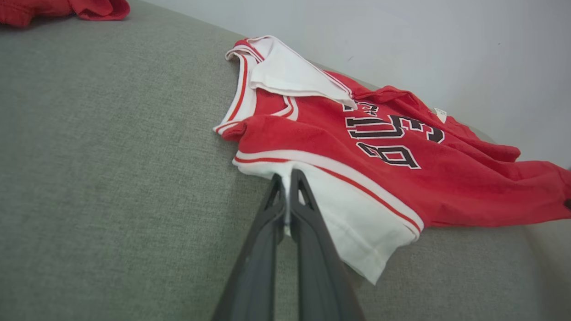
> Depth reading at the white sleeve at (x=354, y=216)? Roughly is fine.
Approximately 6 inches
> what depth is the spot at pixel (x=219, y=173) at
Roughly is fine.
Approximately 6 inches
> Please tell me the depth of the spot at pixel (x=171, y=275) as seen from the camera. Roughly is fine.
Approximately 5 inches
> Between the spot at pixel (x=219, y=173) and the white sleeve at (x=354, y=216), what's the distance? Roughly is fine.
Approximately 4 inches
